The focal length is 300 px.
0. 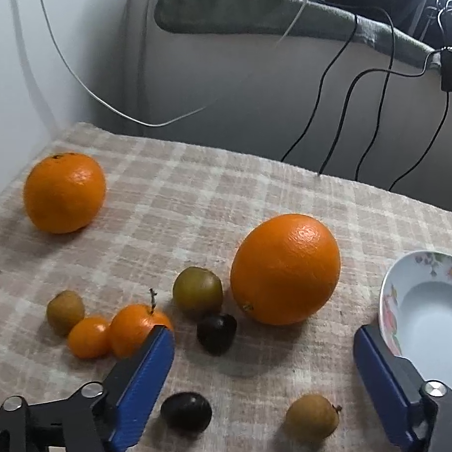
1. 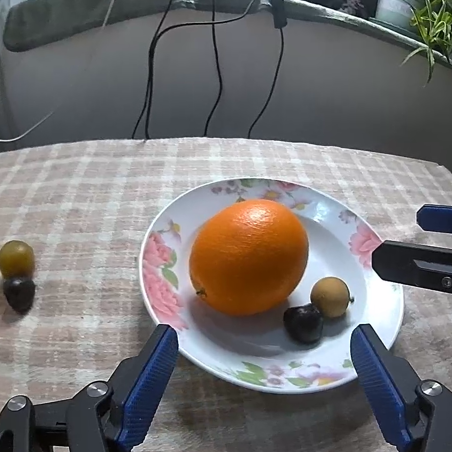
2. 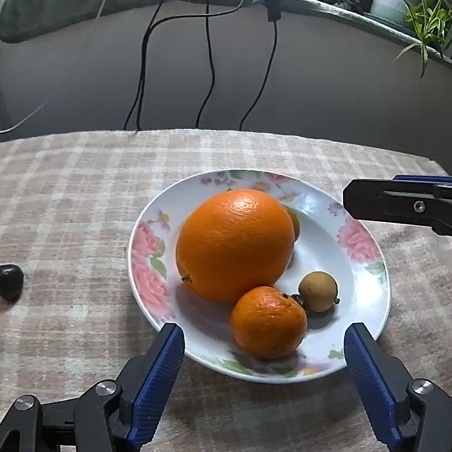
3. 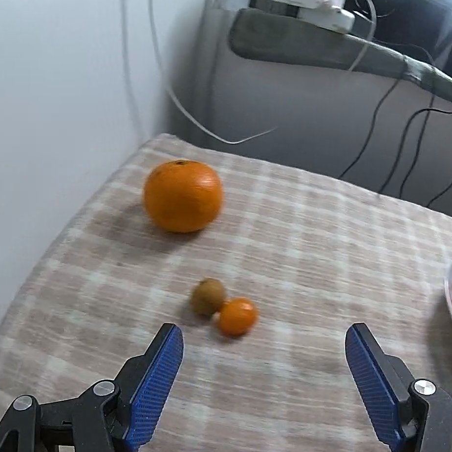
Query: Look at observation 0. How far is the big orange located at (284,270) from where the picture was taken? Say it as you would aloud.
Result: Sixteen centimetres
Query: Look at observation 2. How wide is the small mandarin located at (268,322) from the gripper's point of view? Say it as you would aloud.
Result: Four centimetres
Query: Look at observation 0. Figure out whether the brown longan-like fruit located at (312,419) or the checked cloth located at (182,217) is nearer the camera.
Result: The brown longan-like fruit
